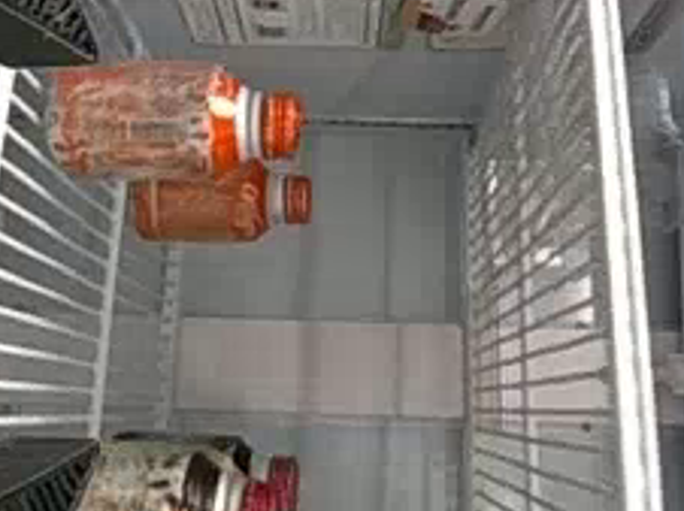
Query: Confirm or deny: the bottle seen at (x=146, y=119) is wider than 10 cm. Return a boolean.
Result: False
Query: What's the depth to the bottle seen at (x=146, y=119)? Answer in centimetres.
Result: The camera is separated from the bottle seen at (x=146, y=119) by 33.7 cm.
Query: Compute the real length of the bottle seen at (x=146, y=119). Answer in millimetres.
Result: The length of the bottle seen at (x=146, y=119) is about 131 mm.
